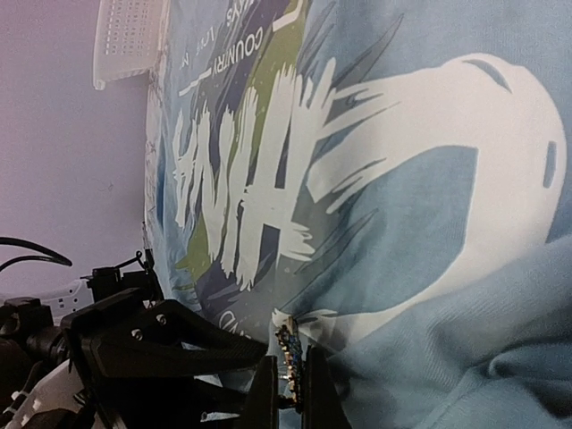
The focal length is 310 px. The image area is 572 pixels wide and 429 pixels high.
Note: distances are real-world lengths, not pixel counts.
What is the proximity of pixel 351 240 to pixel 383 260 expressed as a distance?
0.039 feet

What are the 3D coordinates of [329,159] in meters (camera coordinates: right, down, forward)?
(0.014, -0.015, 0.085)

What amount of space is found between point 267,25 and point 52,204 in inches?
28.91

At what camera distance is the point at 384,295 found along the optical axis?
0.255 ft

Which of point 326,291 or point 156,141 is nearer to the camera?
point 326,291

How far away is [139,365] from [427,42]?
0.542 feet

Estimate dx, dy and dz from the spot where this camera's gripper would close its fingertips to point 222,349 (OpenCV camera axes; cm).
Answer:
(-3.0, 1.7, 5.0)

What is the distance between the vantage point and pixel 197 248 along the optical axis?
0.817 ft

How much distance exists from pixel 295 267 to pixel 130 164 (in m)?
0.710

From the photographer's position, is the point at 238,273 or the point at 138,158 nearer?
the point at 238,273

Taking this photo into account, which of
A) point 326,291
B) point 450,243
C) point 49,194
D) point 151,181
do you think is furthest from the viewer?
point 49,194

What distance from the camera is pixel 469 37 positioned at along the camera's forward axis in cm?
5.2

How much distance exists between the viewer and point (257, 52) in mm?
140

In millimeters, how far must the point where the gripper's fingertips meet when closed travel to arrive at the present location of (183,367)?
59

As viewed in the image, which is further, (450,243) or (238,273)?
(238,273)

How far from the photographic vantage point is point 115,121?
632 millimetres

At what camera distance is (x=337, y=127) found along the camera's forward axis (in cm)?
8.3

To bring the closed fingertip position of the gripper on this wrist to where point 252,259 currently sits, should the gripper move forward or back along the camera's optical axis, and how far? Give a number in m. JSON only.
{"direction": "forward", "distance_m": 0.064}

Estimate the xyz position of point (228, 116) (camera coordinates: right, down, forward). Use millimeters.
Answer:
(-30, -56, 173)

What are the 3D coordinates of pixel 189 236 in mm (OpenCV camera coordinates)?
(-81, 22, 270)

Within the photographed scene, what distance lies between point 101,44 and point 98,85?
0.067m

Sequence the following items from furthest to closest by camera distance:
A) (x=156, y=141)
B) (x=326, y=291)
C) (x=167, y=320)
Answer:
(x=156, y=141) → (x=167, y=320) → (x=326, y=291)

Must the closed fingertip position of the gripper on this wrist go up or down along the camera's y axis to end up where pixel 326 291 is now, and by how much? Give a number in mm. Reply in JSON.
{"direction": "up", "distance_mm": 26}

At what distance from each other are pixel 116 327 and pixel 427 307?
0.147 meters

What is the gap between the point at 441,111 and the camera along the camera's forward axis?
0.062 metres

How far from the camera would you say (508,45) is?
0.044 m

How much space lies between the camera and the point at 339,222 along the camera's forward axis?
0.088 metres
